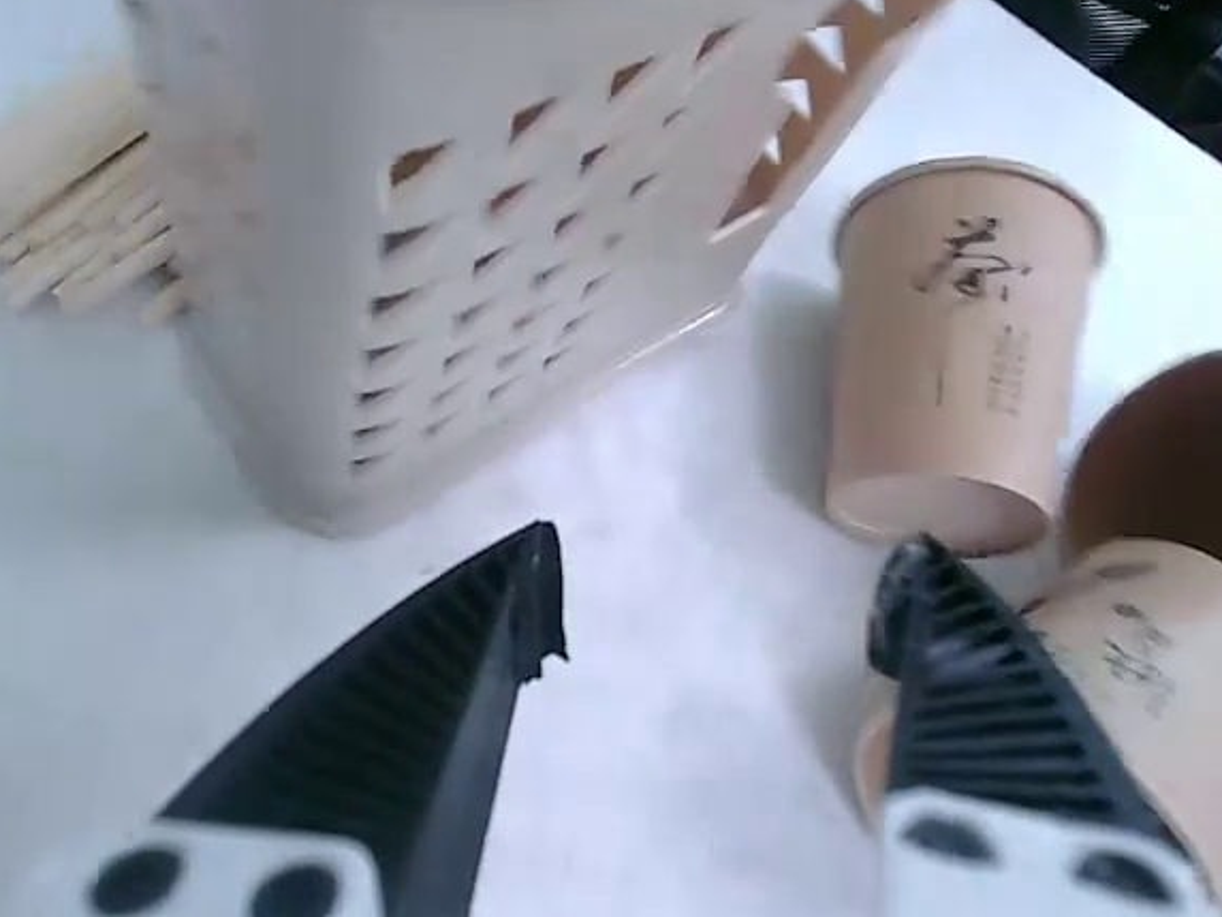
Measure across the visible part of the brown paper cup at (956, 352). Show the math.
Real size ≈ 5.7 cm
Opposite edges: (838, 332), (1073, 373)
Apparent size = √((1073 − 838)² + (373 − 332)²) = 239 px
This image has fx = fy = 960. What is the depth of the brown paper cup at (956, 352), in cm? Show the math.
Depth = focal length × real size ÷ apparent size = 960 × 5.7 ÷ 239 = 22.9 cm
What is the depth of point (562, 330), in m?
0.21
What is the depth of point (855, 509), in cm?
24.9
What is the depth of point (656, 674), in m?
0.23
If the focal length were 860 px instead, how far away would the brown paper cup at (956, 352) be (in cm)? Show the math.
Depth = focal length × real size ÷ apparent size = 860 × 5.7 ÷ 239 = 20.5 cm
